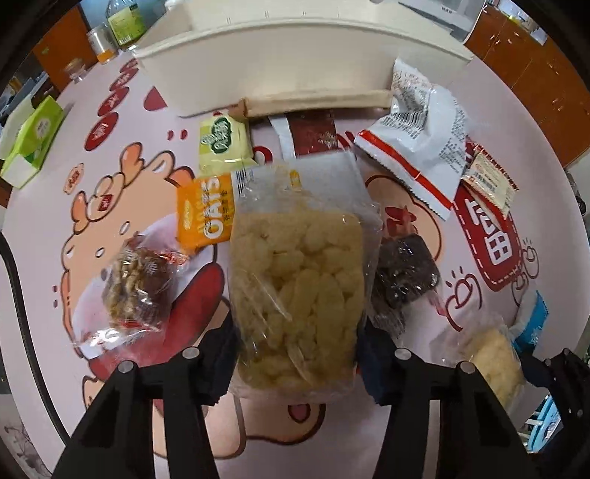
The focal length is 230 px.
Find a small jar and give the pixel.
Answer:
(97, 44)

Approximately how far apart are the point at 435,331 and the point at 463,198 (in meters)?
0.117

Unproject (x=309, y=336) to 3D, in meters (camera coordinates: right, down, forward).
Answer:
(0.006, 0.039, 0.088)

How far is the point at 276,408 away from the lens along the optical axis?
0.363 ft

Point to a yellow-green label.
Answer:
(126, 23)

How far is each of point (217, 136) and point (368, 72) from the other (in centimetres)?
14.2

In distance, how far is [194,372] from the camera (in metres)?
0.063

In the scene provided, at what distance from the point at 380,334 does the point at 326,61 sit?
0.633ft

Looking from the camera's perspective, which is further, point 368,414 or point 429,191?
point 429,191

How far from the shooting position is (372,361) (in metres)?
0.074

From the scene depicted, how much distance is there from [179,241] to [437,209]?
0.180 meters

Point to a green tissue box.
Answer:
(33, 141)

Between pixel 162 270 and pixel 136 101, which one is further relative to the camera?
pixel 136 101

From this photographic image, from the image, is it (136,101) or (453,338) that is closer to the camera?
(453,338)

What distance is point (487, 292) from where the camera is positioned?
0.137 metres

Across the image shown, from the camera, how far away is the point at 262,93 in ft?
0.554

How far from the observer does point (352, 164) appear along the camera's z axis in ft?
0.424

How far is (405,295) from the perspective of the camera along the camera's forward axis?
0.119 m

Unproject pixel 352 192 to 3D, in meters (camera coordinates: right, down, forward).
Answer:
(0.033, -0.026, 0.125)

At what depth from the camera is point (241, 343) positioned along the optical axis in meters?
0.089
